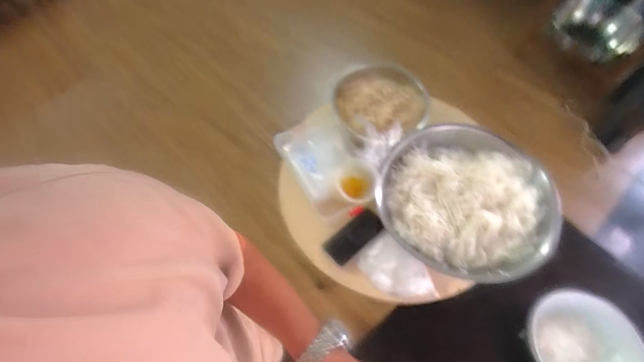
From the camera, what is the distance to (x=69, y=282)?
15.4 cm

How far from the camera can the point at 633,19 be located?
64.11 inches

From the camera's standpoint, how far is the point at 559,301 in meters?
0.612

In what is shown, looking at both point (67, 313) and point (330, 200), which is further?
point (330, 200)

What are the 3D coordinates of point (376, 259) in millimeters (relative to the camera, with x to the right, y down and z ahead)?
(116, 167, 640)

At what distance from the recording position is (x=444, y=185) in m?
0.640

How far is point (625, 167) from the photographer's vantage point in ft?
5.514

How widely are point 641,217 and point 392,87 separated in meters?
1.820

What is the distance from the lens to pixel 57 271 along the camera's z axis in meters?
0.151

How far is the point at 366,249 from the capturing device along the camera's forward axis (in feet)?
2.174

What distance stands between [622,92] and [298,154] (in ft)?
7.489

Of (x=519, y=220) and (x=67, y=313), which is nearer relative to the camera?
(x=67, y=313)

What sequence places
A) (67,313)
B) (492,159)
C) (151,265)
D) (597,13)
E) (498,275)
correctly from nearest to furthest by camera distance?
(67,313) < (151,265) < (498,275) < (492,159) < (597,13)

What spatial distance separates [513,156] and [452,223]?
18.2 cm

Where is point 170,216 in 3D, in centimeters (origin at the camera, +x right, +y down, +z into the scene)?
(-11.0, 2.6, 21.9)

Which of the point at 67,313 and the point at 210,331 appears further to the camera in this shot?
the point at 210,331

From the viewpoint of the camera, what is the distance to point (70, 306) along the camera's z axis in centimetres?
15.3

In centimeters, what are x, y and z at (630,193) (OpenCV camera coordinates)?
(169.7, 6.7, 166.9)

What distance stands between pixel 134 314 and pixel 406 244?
21.36 inches

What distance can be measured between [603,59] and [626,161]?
624 millimetres

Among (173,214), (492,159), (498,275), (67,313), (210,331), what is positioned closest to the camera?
(67,313)

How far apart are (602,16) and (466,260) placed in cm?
193.9

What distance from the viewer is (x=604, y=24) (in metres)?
1.676
